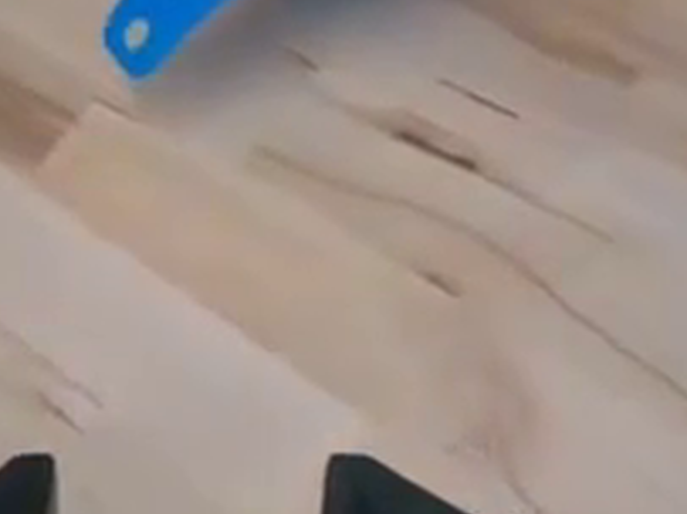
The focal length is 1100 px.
farther from camera: the spot at pixel (x=675, y=343) or the spot at pixel (x=174, y=157)?
1: the spot at pixel (x=174, y=157)
2: the spot at pixel (x=675, y=343)

1

What's the 3D distance the spot at pixel (x=675, y=343) to the spot at pixel (x=5, y=451)?
1: 19.7 cm
2: 9.5 cm

1

I'd like to know the distance between the spot at pixel (x=546, y=204) and the spot at pixel (x=607, y=65).
1: 9.7 cm
2: 19.4 cm
3: 4.9 cm

3

Estimate how far from the lens the spot at pixel (x=5, y=451) is.
1: 77.0 cm
2: 33.6 cm
3: 50.8 cm

2

Estimate depth: the spot at pixel (x=607, y=65).
1: 61.2 cm
2: 35.8 cm

2

What distance separates the spot at pixel (x=546, y=204) from the camera?
1: 13.4 cm
2: 21.5 cm
3: 34.3 cm
4: 54.7 cm

3

What's the z-distance of the spot at pixel (x=292, y=126) from the camera?
1: 36.8 cm
2: 64.9 cm

1

Depth to the spot at pixel (x=76, y=427), please.
1: 33.5 cm
2: 51.1 cm

1

